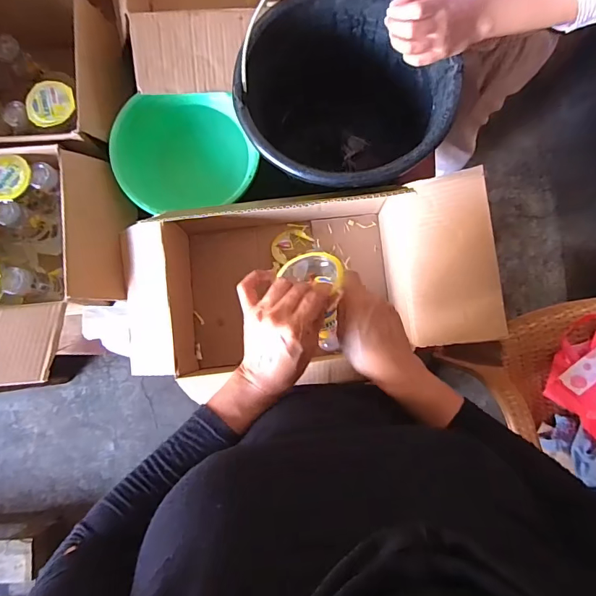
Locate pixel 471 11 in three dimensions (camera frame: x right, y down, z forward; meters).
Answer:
(0.194, -0.320, 0.468)

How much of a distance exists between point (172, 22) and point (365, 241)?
447mm

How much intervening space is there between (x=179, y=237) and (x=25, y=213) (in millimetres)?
238

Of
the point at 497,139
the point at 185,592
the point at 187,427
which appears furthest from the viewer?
the point at 497,139

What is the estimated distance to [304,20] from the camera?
55.5cm

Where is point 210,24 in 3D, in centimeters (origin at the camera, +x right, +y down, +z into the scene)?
(-13.1, -40.8, 62.6)

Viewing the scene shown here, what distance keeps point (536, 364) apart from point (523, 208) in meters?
0.598

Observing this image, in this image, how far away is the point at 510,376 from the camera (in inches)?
40.76

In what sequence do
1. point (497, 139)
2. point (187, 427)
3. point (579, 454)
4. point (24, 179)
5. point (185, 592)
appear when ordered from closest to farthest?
point (185, 592) < point (187, 427) < point (24, 179) < point (579, 454) < point (497, 139)

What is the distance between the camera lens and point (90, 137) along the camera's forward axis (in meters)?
0.643

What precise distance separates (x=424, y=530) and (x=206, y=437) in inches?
9.80

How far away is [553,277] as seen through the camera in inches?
54.56

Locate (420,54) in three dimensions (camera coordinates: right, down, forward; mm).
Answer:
(140, -278, 477)

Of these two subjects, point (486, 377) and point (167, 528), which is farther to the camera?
point (486, 377)

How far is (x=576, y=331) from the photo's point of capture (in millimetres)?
1037

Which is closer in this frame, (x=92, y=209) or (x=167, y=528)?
(x=167, y=528)

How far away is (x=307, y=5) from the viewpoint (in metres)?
0.535

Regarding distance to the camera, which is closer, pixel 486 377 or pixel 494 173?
pixel 486 377

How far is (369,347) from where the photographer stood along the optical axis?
42.3cm

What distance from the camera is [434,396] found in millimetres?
413

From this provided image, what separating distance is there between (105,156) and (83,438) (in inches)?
40.94

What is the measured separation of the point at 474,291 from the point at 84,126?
2.016ft

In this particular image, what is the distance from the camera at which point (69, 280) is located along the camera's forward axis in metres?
0.600
